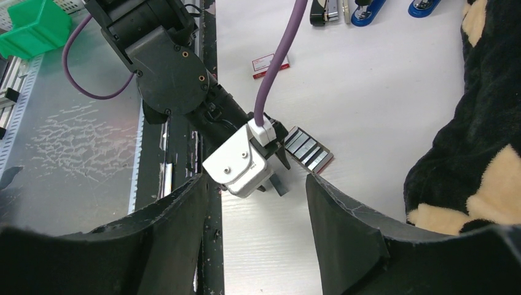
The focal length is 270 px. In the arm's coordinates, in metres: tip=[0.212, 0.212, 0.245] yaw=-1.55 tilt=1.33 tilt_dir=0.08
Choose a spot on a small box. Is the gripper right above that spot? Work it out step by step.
Small box: pixel (261, 62)
Where the gripper would land: (302, 232)
Gap right in the picture ≈ -0.052 m
Gap up in the picture ≈ 0.296 m
Picture right, in the arm's axes = (cos(yaw), sin(yaw)) = (cos(-1.55), sin(-1.55)) = (0.021, -1.000)
Picture up, in the arm's axes = (-sin(yaw), cos(yaw)) = (1.000, 0.021)
Move = gap right * picture right + gap up * picture up = -0.052 * (0.021, -1.000) + 0.296 * (1.000, 0.021) = (0.295, 0.058) m
Goal = tip + move = (0.212, 0.212) + (0.295, 0.058) = (0.507, 0.270) m
Length of the move = sqrt(0.295^2 + 0.058^2) = 0.301 m
Lined up (within 0.02 m)? 0.301 >= 0.02, so no
